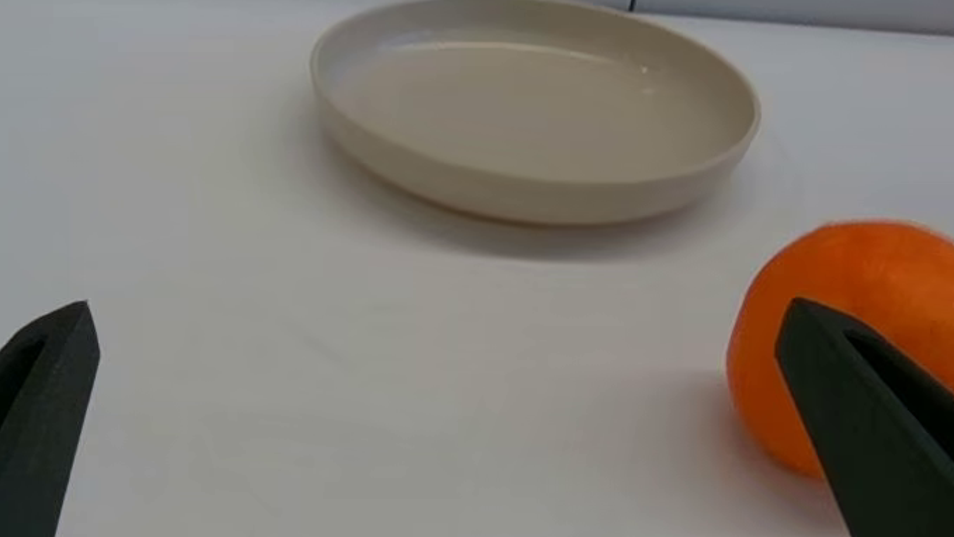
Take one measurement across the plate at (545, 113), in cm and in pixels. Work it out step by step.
True size ≈ 20.4 cm
Opposite edges: (314, 82), (751, 137)
Size in the image = √((751 − 314)² + (137 − 82)²) = 440 px
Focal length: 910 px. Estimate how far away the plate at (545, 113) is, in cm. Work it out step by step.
Depth = focal length × true size / size in the image = 910 × 20.4 / 440 = 42.2 cm
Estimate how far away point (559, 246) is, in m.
0.379
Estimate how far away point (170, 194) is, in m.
0.397
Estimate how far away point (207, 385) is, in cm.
30.7
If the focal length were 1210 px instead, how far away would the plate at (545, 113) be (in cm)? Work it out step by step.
Depth = focal length × true size / size in the image = 1210 × 20.4 / 440 = 56.1 cm
